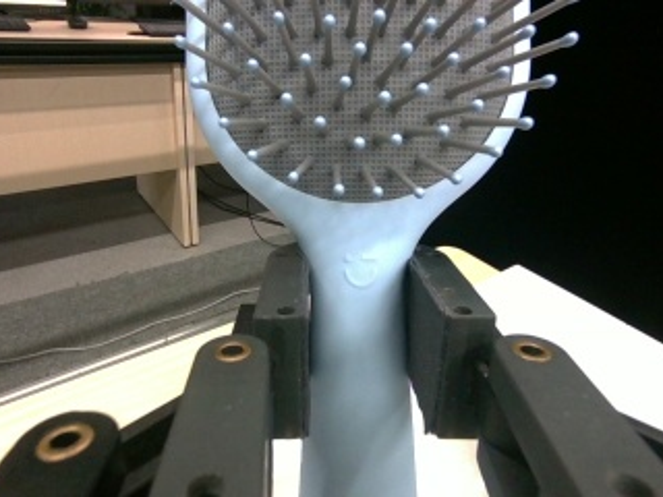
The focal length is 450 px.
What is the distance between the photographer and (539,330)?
1.472 feet

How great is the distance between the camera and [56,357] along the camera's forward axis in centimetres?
123.1

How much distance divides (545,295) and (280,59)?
1.623ft

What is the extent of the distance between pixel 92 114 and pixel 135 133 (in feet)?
0.475

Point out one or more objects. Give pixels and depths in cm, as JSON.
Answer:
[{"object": "hairbrush", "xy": [359, 301], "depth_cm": 9.3}]

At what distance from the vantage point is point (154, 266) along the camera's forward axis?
166.4 cm

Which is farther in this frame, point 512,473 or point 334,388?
point 334,388

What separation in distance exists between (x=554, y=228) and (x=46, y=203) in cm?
203.2

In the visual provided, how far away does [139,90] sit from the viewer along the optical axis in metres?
1.411

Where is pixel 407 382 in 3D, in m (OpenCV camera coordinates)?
(0.017, 0.030, 0.100)

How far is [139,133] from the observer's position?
1.487 metres

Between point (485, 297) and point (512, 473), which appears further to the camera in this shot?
point (485, 297)

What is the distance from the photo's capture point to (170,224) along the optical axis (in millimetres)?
1867

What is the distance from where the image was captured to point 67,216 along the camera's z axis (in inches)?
74.92

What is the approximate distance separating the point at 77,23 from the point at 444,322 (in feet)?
5.558

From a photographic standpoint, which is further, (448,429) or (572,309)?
(572,309)

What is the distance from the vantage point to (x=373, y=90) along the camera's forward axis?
0.279ft

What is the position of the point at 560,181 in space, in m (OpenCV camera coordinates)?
(0.471, -0.139, 0.939)
